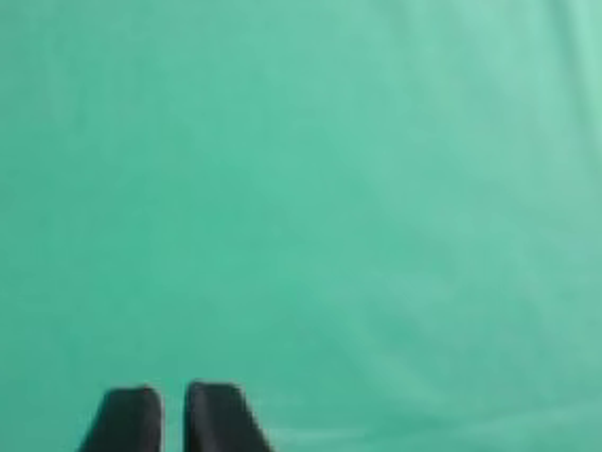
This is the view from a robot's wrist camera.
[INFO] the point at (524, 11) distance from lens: 17 in
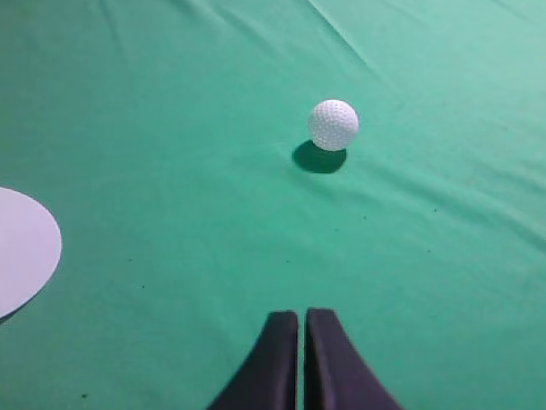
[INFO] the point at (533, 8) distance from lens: 25 in
